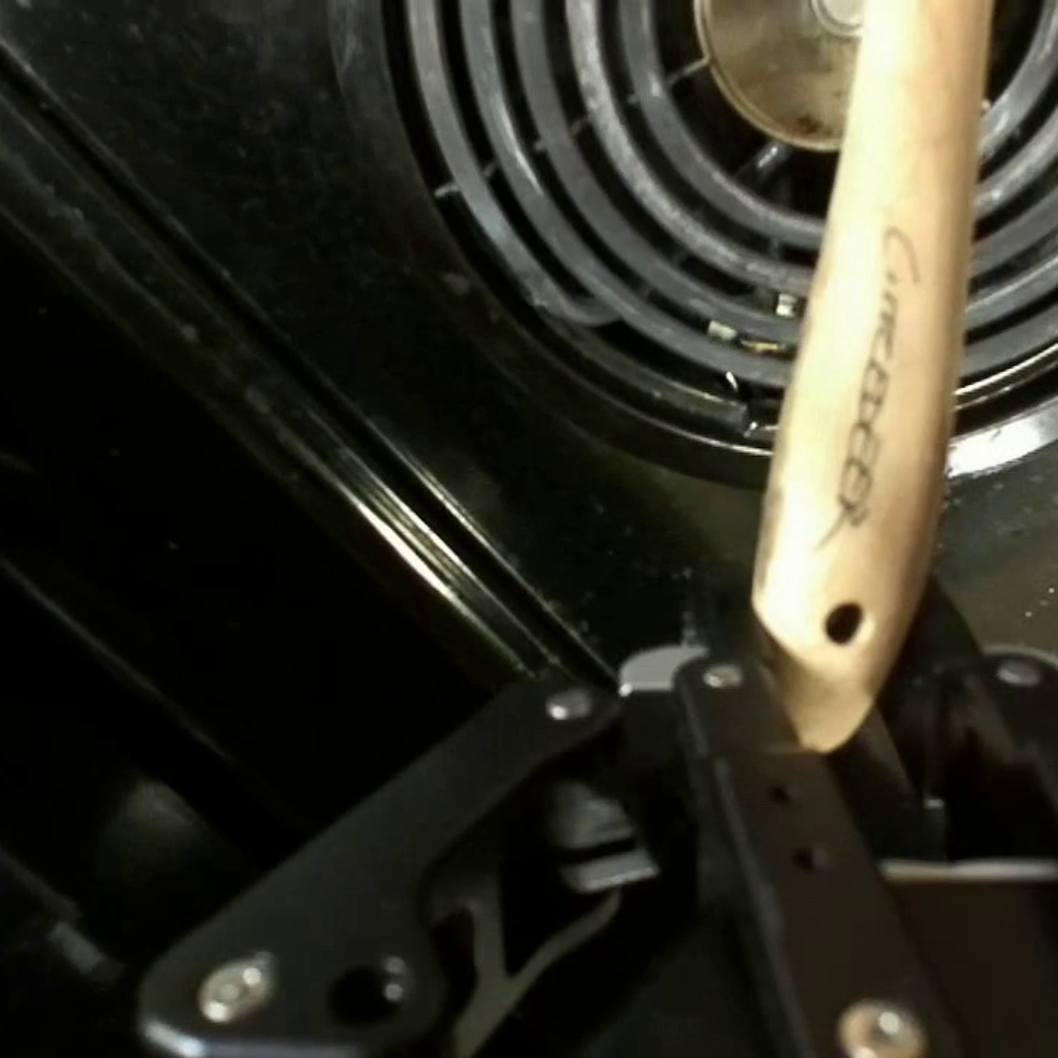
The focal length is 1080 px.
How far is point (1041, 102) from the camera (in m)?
0.234
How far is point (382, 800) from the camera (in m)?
0.105
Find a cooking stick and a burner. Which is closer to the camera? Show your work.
Cooking stick: pixel (860, 453), depth ≈ 13.6 cm
Burner: pixel (638, 203), depth ≈ 25.1 cm
Compare the depths: 13.6 < 25.1
Closer: cooking stick
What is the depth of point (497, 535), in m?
0.308
